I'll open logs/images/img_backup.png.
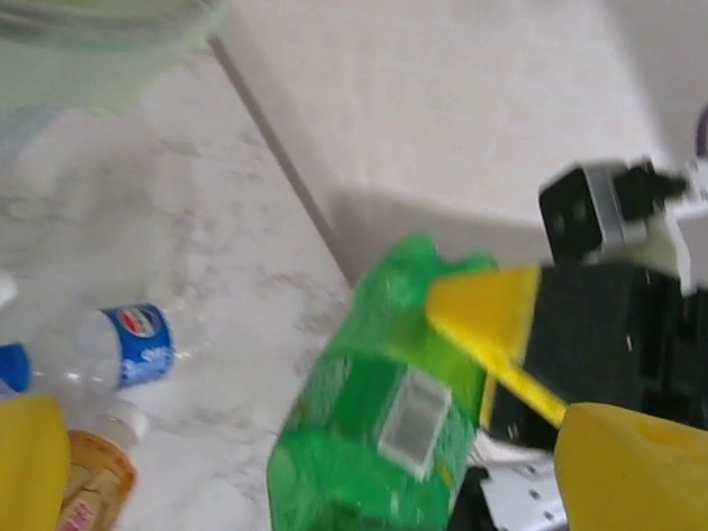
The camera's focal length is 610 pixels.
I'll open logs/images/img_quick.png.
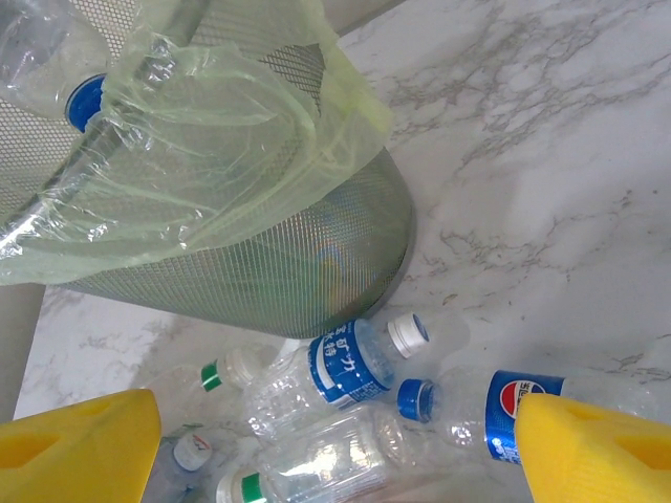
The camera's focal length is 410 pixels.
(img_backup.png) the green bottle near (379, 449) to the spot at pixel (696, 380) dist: 0.11 meters.
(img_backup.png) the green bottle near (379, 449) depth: 0.19 meters.
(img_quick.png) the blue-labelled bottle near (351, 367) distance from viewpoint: 0.31 meters.
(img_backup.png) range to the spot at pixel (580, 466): 0.09 meters.
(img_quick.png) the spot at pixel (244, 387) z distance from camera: 0.40 meters.
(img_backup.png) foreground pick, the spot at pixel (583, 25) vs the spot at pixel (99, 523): The spot at pixel (99, 523).
